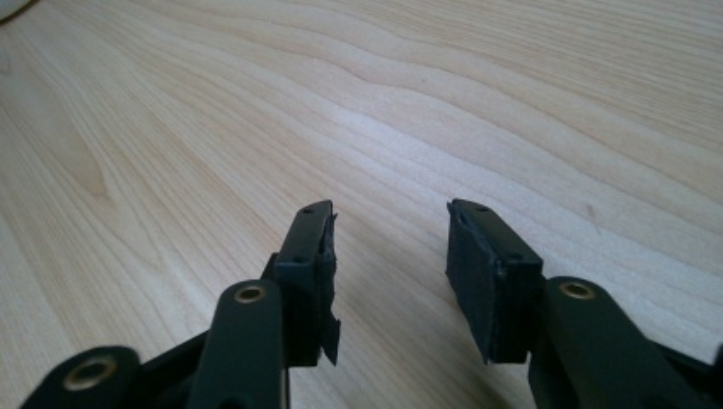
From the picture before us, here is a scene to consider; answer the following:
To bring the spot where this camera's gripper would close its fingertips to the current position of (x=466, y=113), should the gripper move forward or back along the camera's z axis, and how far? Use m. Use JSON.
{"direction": "forward", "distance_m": 0.024}

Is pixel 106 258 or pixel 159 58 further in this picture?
pixel 159 58

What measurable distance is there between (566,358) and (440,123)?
0.097 metres

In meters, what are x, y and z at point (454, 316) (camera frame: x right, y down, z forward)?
(0.027, 0.032, 0.105)

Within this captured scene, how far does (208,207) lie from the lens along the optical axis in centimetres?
14.3

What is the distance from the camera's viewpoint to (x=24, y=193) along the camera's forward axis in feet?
0.560

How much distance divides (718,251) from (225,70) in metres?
0.195

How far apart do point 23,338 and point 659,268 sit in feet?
0.686

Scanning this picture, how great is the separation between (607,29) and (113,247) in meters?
0.207

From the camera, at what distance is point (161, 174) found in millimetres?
156

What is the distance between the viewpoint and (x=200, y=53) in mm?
189

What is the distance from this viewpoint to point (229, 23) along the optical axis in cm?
19.5

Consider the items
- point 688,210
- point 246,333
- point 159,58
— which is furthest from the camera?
point 159,58

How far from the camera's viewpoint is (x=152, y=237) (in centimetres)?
14.2

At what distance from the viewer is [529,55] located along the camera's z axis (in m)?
0.141

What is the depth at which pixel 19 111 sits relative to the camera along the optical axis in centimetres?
20.2

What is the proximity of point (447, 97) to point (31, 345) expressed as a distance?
0.580 feet

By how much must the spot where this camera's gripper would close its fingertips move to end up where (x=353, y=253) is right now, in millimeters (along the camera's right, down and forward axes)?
(-11, 9, 9)

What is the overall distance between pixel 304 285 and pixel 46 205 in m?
0.161

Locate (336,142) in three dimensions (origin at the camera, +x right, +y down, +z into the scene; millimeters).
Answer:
(-9, -24, 143)

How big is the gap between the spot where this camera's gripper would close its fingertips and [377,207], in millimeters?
16

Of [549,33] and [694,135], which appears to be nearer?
[694,135]

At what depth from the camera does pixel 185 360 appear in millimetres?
62

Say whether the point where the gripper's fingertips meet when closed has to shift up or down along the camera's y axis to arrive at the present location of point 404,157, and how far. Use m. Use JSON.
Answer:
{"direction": "up", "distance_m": 0.023}

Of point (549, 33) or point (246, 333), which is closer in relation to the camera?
point (246, 333)

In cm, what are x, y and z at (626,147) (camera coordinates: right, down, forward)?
(8.4, -1.8, 11.7)

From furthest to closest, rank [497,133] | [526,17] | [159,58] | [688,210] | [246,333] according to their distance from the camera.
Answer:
[159,58]
[526,17]
[497,133]
[688,210]
[246,333]
